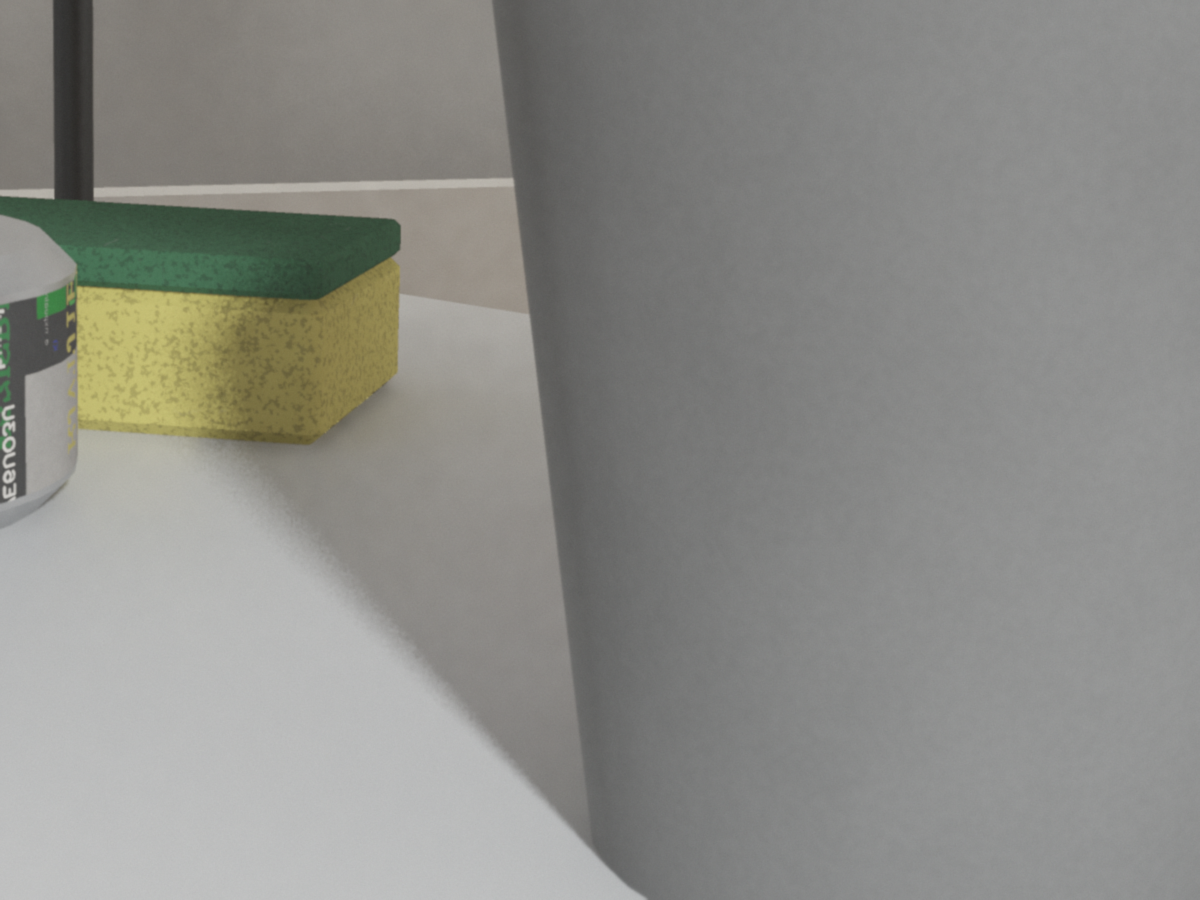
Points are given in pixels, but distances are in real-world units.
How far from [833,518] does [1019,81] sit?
34 mm

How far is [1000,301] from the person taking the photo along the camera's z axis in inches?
6.46

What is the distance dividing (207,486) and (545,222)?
0.155m

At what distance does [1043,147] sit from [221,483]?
0.192 meters

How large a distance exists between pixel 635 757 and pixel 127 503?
5.67 inches

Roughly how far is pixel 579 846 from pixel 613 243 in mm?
58

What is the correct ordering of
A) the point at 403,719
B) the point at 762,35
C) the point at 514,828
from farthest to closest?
1. the point at 403,719
2. the point at 514,828
3. the point at 762,35

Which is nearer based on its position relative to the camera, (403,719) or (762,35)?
(762,35)

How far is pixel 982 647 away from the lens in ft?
0.570

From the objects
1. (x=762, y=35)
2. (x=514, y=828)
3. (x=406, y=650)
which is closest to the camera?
(x=762, y=35)

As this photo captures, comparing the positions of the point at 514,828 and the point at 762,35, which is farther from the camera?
the point at 514,828

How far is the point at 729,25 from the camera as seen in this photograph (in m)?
0.163

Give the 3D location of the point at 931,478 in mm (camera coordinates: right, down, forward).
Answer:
(24, 2, 169)

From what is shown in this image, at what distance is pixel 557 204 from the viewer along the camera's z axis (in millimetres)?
182

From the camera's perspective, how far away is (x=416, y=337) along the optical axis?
1.490ft

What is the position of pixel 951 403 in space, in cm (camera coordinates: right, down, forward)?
(2.5, -0.3, 16.7)

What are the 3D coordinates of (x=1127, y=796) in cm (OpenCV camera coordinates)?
(4.0, 2.6, 18.1)

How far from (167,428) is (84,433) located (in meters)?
0.013

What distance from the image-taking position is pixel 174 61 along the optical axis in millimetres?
3333

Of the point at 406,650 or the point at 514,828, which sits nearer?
the point at 514,828

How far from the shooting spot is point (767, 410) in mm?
172

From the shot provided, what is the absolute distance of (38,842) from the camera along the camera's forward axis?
0.664ft

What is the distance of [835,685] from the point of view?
0.580 ft
